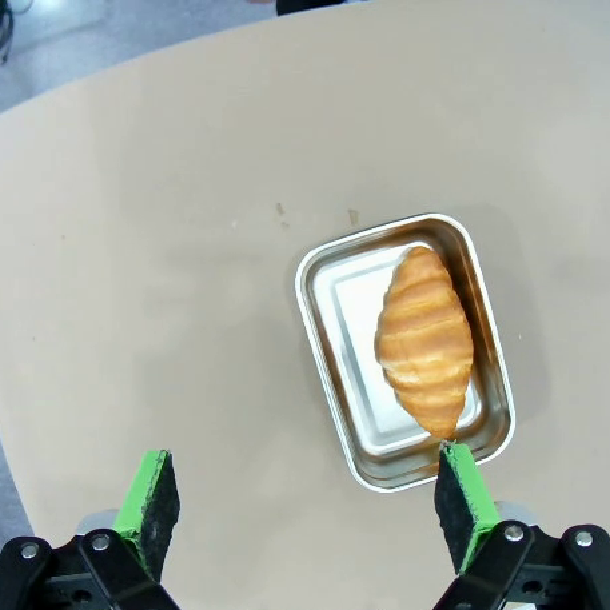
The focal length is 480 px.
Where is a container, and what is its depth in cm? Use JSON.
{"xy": [346, 274], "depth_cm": 36.8}
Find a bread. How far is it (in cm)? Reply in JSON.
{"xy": [422, 343], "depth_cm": 33.1}
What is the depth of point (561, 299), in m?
0.365
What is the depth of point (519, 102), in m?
0.351
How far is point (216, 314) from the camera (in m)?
0.382
